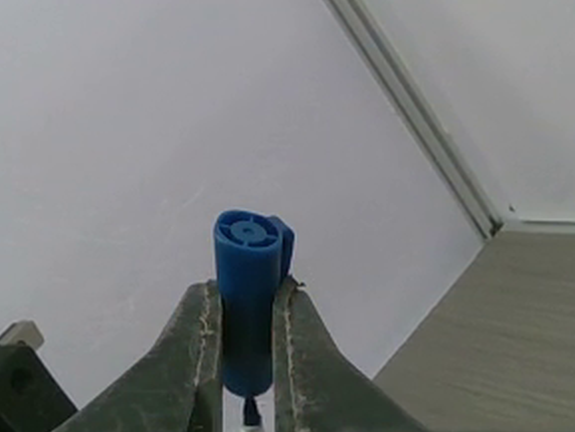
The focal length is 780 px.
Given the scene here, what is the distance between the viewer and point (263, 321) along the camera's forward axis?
0.139 metres

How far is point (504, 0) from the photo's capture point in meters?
0.803

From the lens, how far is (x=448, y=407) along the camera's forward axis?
2.676ft

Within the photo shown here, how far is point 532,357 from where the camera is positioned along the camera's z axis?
2.627 ft

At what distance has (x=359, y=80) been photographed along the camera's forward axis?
0.982 m

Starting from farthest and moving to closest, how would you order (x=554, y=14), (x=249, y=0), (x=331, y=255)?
(x=331, y=255)
(x=249, y=0)
(x=554, y=14)

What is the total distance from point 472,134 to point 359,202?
16.6 cm

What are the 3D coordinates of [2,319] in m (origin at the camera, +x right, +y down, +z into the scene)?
(-0.288, 0.105, 0.781)

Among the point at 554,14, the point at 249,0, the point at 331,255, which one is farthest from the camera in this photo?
the point at 331,255

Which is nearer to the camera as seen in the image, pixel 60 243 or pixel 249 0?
pixel 60 243

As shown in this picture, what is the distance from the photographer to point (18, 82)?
784mm

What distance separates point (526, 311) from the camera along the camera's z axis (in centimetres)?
86.5

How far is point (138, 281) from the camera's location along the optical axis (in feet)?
2.782

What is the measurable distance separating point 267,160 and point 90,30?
24.9 centimetres

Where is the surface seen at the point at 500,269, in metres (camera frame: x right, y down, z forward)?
(0.257, 0.065, 0.959)

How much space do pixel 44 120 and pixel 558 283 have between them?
1.900 feet

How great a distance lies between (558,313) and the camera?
32.78 inches

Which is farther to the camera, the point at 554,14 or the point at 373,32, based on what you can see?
the point at 373,32

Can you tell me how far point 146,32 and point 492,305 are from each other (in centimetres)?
49.8

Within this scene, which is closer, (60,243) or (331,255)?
(60,243)

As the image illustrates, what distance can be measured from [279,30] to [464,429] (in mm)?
490

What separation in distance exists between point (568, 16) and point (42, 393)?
2.224ft

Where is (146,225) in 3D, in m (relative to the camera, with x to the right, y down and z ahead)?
(-0.155, 0.011, 0.852)
